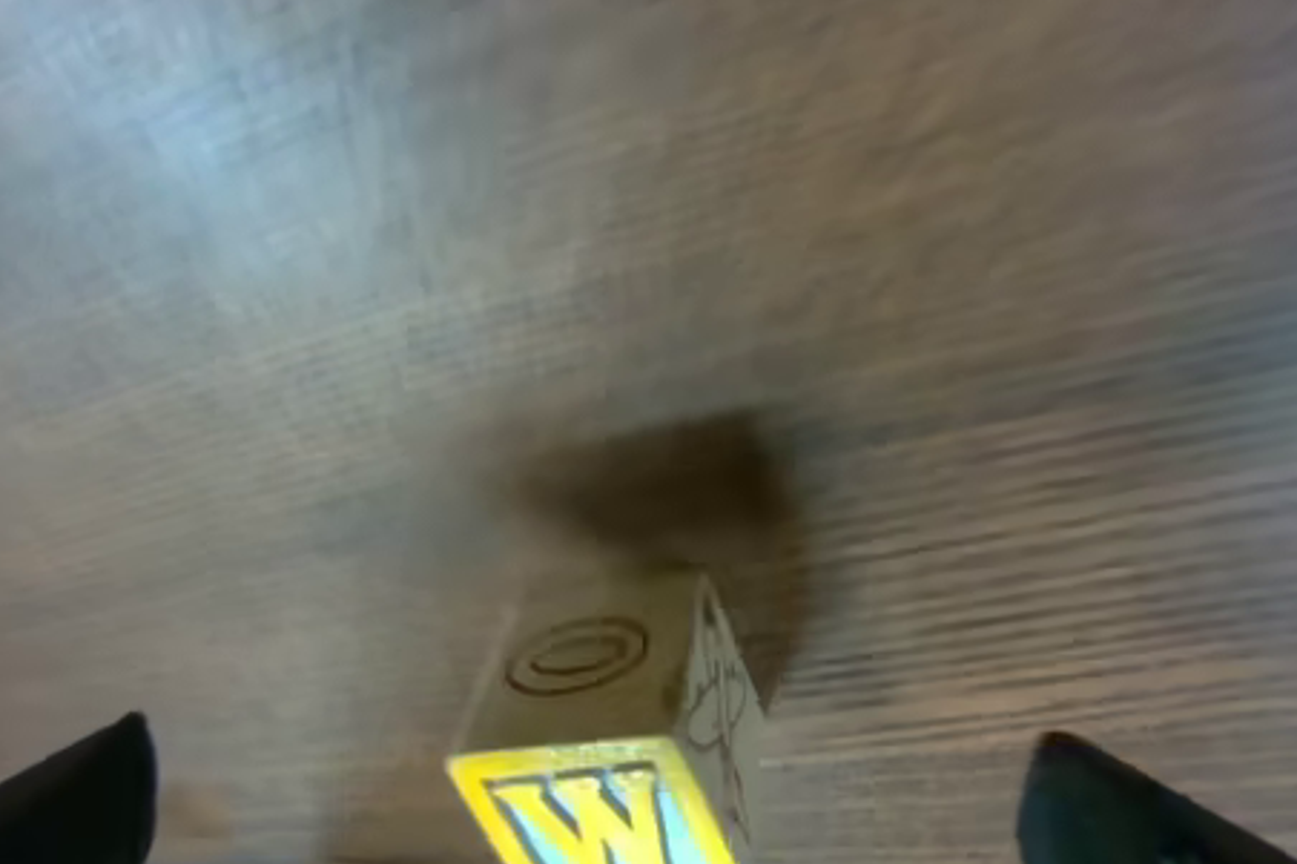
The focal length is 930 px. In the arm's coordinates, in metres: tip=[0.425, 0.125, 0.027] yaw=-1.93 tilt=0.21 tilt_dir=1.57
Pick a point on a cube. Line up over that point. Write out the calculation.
Cube: pixel (612, 739)
Spot straight below the gripper: (609, 688)
Offset right in the picture ≈ 0.002 m
Offset up in the picture ≈ -0.002 m
Picture right, in the arm's axes = (cos(yaw), sin(yaw)) = (cos(-1.93), sin(-1.93)) = (-0.352, -0.936)
Picture up, in the arm's axes = (-sin(yaw), cos(yaw)) = (0.936, -0.352)
Move = offset right × picture right + offset up × picture up = 0.002 × (-0.352, -0.936) + (-0.002) × (0.936, -0.352) = (-0.003, -0.001) m
New position = tip + move = (0.425, 0.125) + (-0.003, -0.001) = (0.422, 0.124) m
Distance to move = √((-0.003)² + (-0.001)²) = 0.003 m
Lined up already (within 0.02 m)? 0.003 < 0.02, so yes
